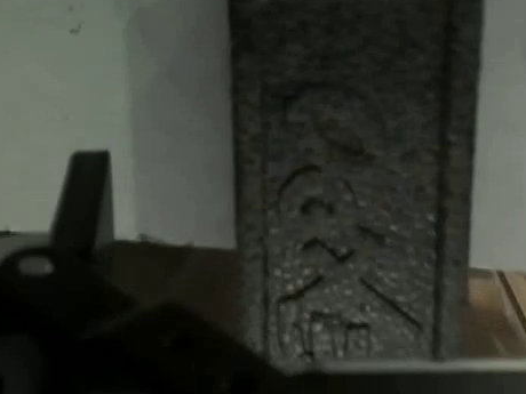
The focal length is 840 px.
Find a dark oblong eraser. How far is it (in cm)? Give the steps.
Pixel: (355, 16)
Edges: (235, 159), (473, 153)
Span in pixels = sqrt((473 - 235)^2 + (159 - 153)^2) = 238 px
True span: about 4.7 cm
Depth = focal length * true span / span in pixels = 840 * 4.7 / 238 = 16.6 cm
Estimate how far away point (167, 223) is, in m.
0.214
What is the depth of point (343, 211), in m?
0.172
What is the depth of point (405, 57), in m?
0.164
